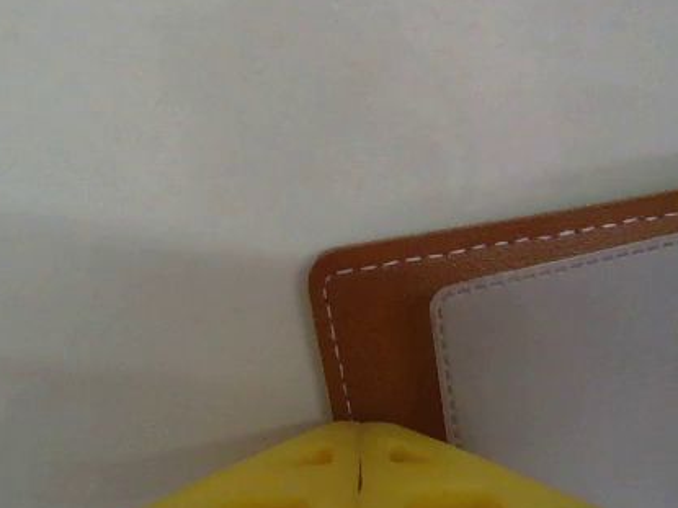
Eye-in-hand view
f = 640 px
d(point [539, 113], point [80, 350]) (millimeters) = 70
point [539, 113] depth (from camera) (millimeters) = 85
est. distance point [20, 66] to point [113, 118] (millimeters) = 12
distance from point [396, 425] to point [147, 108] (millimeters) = 55
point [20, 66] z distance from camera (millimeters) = 78
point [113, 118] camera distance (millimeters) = 80
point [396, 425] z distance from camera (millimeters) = 93
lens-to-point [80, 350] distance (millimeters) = 88
